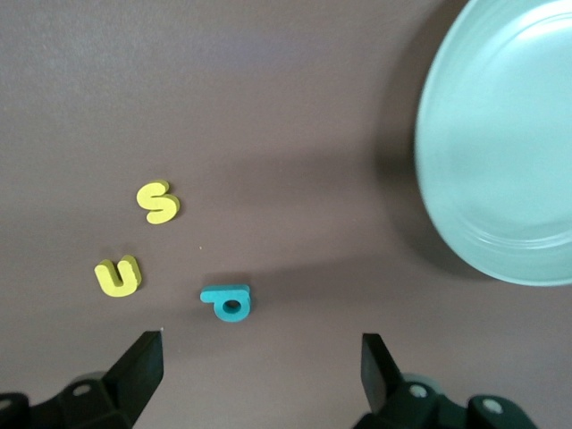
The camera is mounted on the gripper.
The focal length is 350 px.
Calculate the distance from the green plate located at <500, 152> to pixel <229, 377>. Answer in a sentence.
Going straight from the green plate located at <500, 152> to pixel <229, 377> covers 24.1 centimetres.
From where the camera stands, is the green plate located at <500, 152> or pixel <229, 377> closer? Answer in a sentence.
Looking at the green plate located at <500, 152> and pixel <229, 377>, what sits nearer the lens is the green plate located at <500, 152>.
Quick one: depth of pixel <332, 23>? Answer in a sentence.
Pixel <332, 23> lies at roughly 18.8 centimetres from the camera.
At what distance from the camera does pixel <558, 79> appear? Answer in a sentence.
Seen from the camera, pixel <558, 79> lies at a depth of 20.3 centimetres.
